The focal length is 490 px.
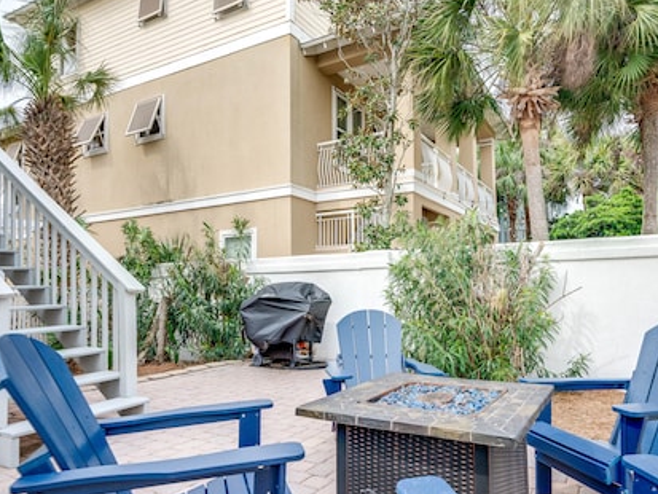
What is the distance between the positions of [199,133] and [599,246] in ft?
31.1

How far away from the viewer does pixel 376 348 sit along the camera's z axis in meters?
3.96

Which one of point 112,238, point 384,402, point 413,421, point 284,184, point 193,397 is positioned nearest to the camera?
point 413,421

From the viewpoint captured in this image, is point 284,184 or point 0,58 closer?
point 0,58

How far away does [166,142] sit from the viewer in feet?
41.6

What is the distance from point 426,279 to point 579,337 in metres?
2.02

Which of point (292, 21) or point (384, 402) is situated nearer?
point (384, 402)

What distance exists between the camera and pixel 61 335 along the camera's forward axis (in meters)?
4.94

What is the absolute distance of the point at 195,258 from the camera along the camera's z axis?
27.7 feet

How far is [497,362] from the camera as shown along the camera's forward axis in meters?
4.90

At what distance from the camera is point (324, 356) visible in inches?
312

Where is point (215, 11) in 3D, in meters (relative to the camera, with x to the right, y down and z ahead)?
(-2.51, -5.32, 11.83)

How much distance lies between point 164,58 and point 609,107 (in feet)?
34.0

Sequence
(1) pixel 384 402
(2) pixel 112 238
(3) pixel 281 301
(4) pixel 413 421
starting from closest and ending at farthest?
(4) pixel 413 421, (1) pixel 384 402, (3) pixel 281 301, (2) pixel 112 238

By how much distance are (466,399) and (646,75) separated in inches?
247

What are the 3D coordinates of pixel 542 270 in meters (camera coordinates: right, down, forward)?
(2.53, 0.27, 5.55)

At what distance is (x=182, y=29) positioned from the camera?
12621 millimetres

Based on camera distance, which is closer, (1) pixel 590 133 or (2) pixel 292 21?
(1) pixel 590 133

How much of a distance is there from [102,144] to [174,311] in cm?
751

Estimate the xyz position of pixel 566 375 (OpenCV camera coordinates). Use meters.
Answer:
(2.81, 1.51, 5.44)

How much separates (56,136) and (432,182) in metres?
7.47

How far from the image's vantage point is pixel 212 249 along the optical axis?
8.52 m

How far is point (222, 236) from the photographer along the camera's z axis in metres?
11.6
